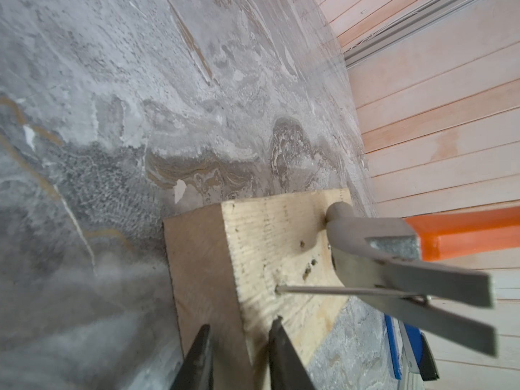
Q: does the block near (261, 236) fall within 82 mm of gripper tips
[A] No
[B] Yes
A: [B] Yes
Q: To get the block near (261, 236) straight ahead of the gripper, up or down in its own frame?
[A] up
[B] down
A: [A] up
